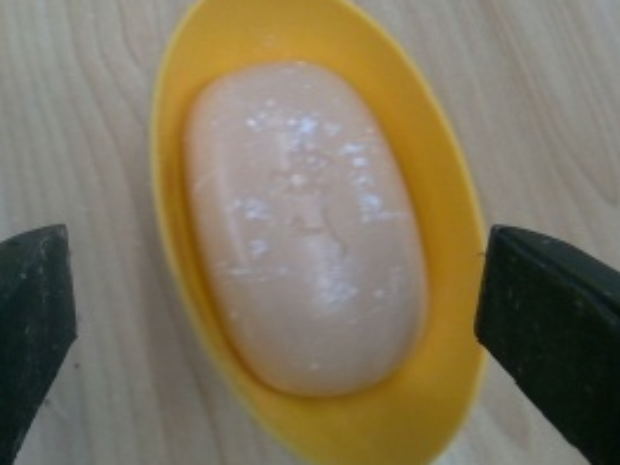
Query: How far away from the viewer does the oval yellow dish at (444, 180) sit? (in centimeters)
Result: 15.1 cm
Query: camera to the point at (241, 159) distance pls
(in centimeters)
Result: 13.1 cm
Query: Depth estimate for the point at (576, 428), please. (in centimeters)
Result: 8.0 cm
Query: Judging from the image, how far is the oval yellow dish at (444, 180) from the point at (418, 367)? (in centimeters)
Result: 5.2 cm
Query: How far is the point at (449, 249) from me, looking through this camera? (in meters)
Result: 0.146 m
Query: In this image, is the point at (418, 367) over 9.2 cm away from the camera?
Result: yes
